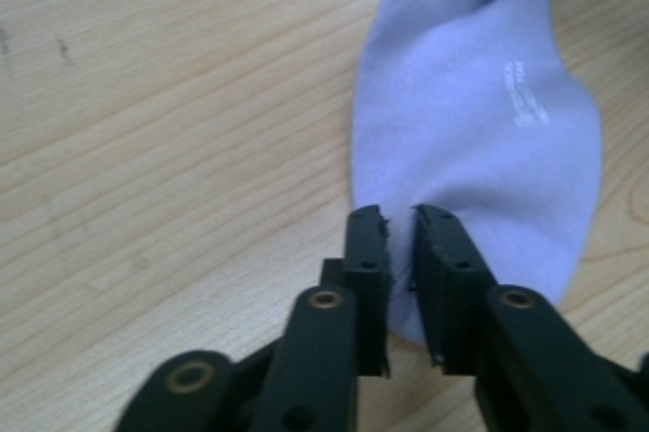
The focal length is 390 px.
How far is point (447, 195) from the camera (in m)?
0.104
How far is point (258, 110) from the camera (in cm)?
14.5
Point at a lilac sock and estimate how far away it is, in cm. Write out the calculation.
Pixel: (476, 121)
Edges: (354, 171), (599, 171)
Apparent size = 599 - 354 = 245 px
Physical size: about 7.3 cm
Depth = focal length * physical size / apparent size = 390 * 7.3 / 245 = 11.6 cm
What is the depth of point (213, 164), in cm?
13.6
